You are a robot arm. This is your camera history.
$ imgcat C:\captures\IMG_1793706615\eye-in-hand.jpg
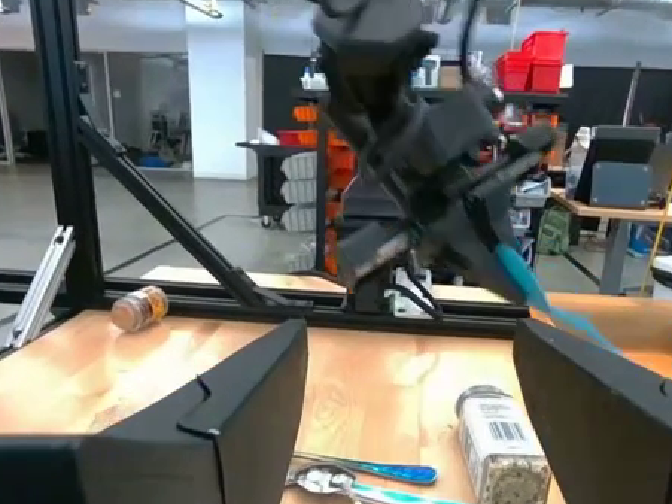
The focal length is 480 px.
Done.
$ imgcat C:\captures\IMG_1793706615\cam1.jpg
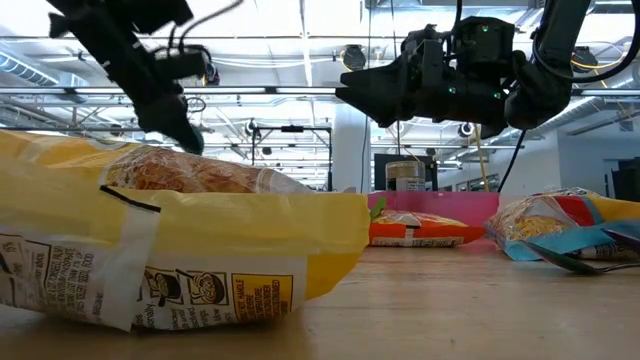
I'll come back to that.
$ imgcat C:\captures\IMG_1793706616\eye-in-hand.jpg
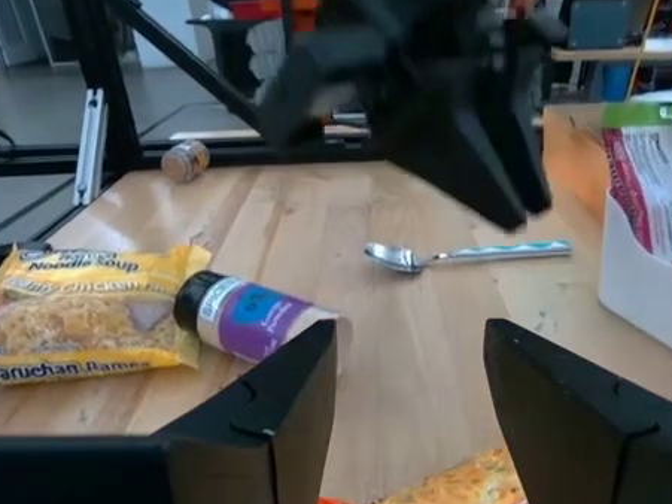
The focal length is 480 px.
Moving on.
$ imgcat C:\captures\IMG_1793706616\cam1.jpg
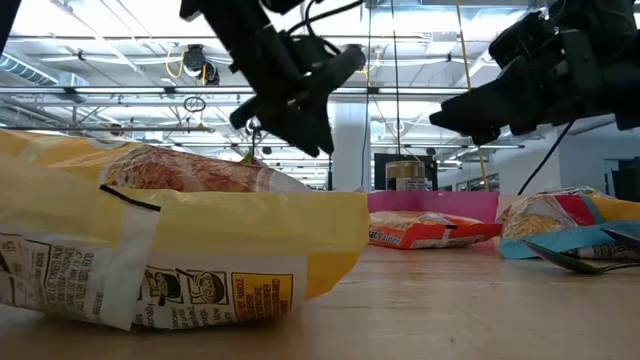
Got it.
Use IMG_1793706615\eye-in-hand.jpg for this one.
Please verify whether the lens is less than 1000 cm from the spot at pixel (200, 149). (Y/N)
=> Y
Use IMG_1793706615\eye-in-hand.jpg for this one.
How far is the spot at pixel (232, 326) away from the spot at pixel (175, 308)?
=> around 8.1 cm
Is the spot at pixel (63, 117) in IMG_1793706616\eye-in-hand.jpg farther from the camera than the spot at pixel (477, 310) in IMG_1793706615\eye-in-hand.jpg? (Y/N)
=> Y
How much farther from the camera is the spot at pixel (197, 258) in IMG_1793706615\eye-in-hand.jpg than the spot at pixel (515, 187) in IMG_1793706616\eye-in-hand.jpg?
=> 36.3 cm
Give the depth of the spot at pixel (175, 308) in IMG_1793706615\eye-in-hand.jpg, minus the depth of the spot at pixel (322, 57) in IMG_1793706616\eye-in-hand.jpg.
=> 44.7 cm
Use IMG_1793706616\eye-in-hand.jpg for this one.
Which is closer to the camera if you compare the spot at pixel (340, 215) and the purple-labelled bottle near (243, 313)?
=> the purple-labelled bottle near (243, 313)
